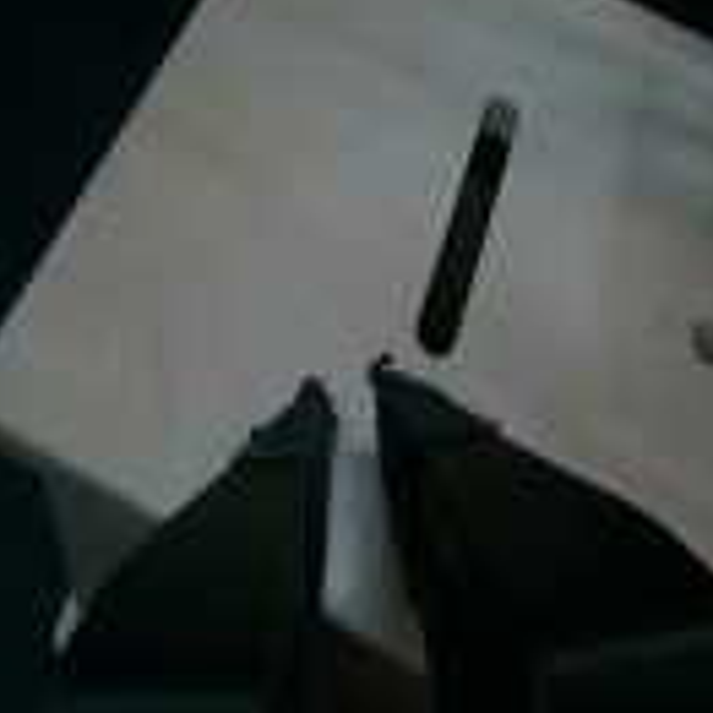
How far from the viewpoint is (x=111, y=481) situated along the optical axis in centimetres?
14.7

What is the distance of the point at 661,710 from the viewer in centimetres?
7.3

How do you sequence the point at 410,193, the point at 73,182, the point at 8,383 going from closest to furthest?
1. the point at 8,383
2. the point at 410,193
3. the point at 73,182

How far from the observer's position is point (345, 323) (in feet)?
0.545

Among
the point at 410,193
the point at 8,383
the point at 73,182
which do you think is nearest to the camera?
the point at 8,383

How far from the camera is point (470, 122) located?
19.3 cm

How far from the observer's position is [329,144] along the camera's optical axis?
18.4 cm

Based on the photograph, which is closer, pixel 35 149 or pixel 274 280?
pixel 274 280

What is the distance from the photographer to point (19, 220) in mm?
298

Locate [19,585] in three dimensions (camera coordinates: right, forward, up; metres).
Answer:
(-0.097, 0.247, -0.049)

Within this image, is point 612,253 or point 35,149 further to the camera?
point 35,149

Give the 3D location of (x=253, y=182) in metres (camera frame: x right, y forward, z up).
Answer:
(-0.022, 0.177, 0.027)

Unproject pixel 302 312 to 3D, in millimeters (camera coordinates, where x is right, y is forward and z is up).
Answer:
(-11, 166, 6)

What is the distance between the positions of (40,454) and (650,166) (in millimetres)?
138

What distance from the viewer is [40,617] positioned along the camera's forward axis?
244 millimetres

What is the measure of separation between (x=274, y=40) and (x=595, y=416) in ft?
0.313

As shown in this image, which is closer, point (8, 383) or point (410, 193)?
point (8, 383)

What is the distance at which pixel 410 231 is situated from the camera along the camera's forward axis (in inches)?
6.99

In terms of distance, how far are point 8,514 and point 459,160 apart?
159mm

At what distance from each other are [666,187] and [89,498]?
0.133 m

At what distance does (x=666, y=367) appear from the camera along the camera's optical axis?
0.172 m

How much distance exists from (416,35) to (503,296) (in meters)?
0.058

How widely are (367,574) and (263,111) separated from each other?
0.267 ft
